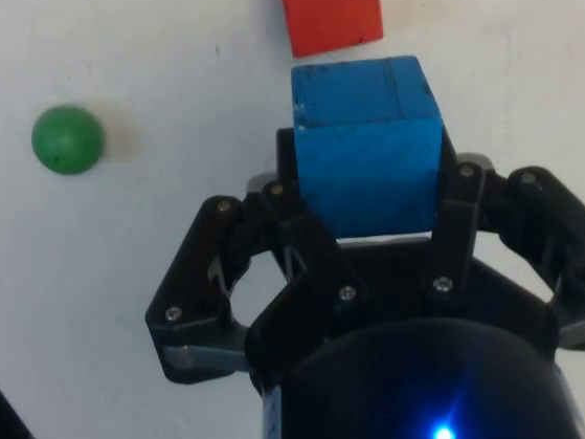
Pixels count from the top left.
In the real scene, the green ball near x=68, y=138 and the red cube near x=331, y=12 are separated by 17.8 centimeters, point to point.
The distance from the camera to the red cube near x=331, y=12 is 33.6 centimeters.
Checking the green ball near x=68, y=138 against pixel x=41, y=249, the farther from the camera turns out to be pixel x=41, y=249.
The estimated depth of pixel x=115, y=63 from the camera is 40.5 centimeters.
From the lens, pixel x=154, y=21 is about 38.9 centimeters away.
